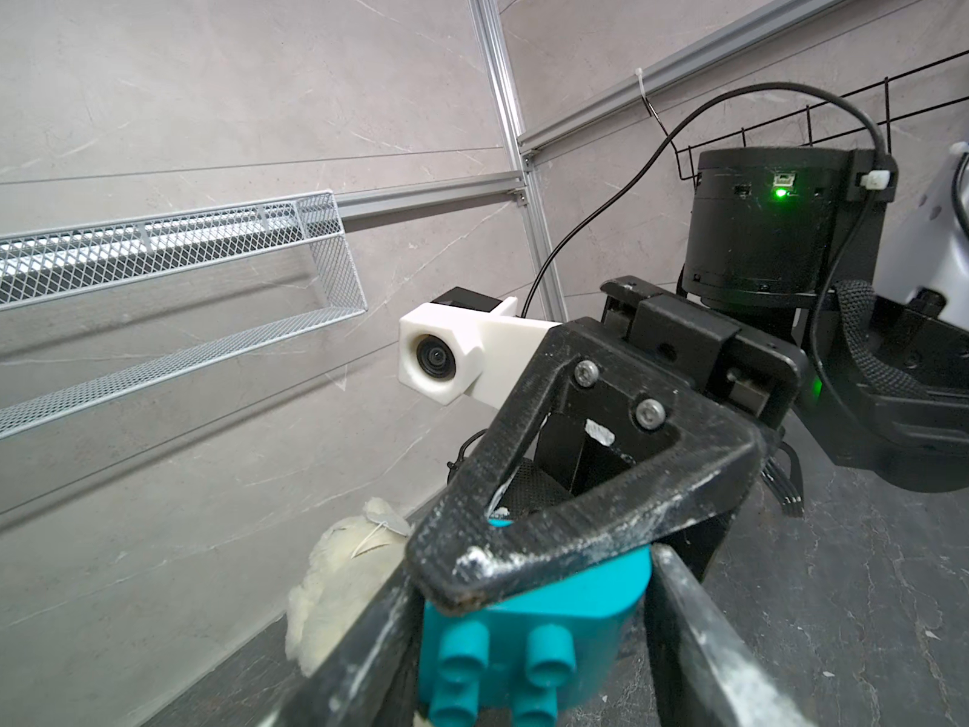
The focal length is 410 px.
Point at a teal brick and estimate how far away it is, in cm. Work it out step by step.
Position in the image: (524, 629)
Edge pixels: (418, 683), (622, 630)
Span in the image = √((622 − 418)² + (683 − 630)²) = 211 px
Actual span ≈ 4.0 cm
Distance = focal length × actual span ÷ span in the image = 410 × 4.0 ÷ 211 = 7.8 cm
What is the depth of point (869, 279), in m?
0.17
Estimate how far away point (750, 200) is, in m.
0.15
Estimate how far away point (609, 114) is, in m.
0.66
